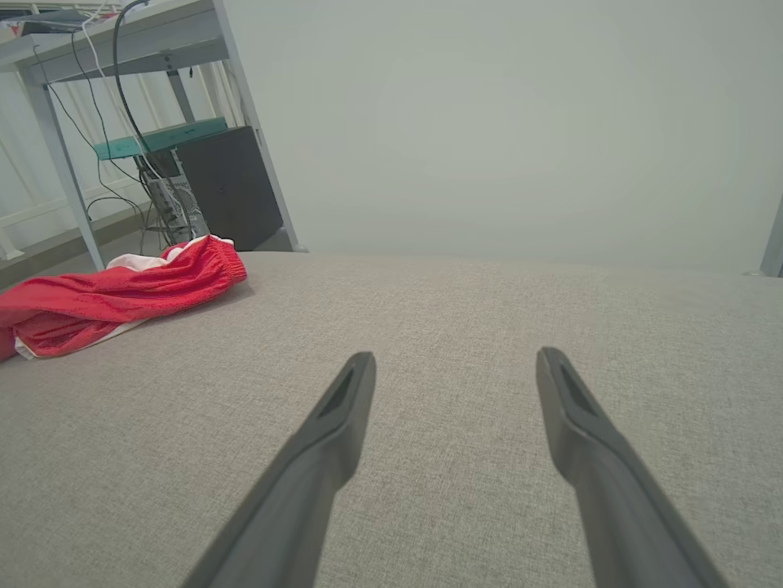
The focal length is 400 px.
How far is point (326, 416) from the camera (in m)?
0.082
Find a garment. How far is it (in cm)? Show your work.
Location: (101, 299)
Endpoints: (92, 273), (108, 338)
Apparent span = sqrt((108 - 92)^2 + (338 - 273)^2) = 67 px
Actual span: about 6.7 cm
Distance = focal length * actual span / apparent span = 400 * 6.7 / 67 = 40.0 cm
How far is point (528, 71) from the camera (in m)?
0.626
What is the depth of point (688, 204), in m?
0.646
